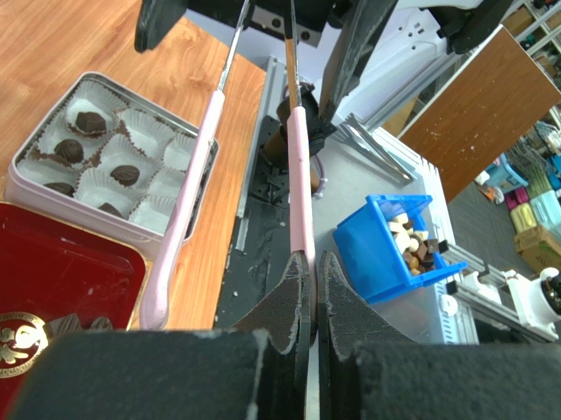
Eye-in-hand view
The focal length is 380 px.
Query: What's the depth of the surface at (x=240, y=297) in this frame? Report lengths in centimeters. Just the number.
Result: 50.1
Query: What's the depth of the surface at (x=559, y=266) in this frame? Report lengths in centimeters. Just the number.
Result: 327.6
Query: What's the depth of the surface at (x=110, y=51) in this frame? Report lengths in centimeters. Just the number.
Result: 59.0
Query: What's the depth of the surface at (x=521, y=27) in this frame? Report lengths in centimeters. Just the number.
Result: 414.0
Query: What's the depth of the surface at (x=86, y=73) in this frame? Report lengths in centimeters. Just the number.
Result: 47.2
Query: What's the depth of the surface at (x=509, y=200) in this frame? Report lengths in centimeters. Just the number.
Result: 379.3
